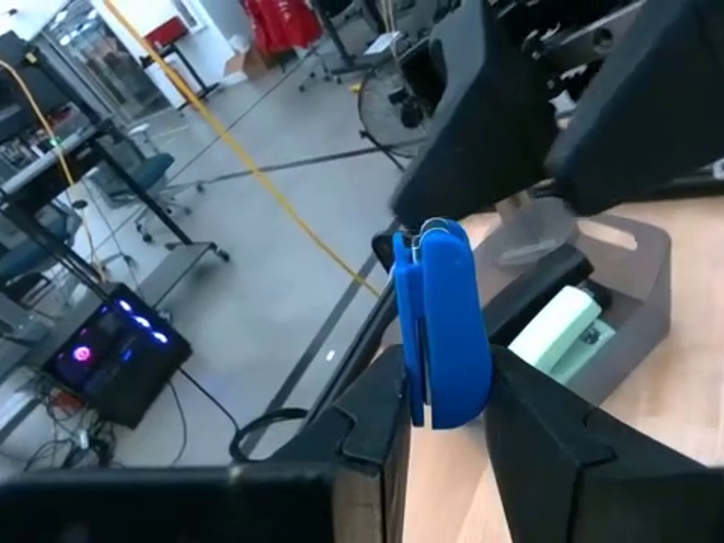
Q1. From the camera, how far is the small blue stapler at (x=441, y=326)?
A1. ~85 millimeters

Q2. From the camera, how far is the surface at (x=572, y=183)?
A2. ~74 millimeters

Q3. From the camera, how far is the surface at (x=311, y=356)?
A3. ~1972 millimeters

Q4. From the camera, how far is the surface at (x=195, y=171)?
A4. ~4726 millimeters

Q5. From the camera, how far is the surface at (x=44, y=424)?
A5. ~2514 millimeters

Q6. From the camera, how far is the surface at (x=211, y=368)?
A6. ~2273 millimeters

